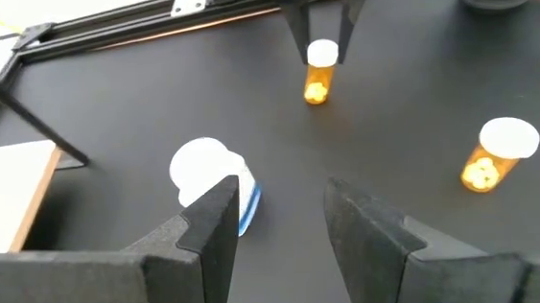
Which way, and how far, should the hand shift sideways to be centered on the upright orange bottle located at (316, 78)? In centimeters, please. 4.9 cm right
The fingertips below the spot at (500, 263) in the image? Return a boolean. False
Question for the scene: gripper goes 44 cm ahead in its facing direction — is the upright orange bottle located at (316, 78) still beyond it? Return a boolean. False
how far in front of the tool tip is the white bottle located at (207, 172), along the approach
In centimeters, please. 9.2 cm
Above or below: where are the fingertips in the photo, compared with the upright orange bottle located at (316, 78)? Below
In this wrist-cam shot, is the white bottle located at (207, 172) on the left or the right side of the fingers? Left
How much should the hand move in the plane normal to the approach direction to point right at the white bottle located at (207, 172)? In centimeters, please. 4.1 cm left, then 3.6 cm down
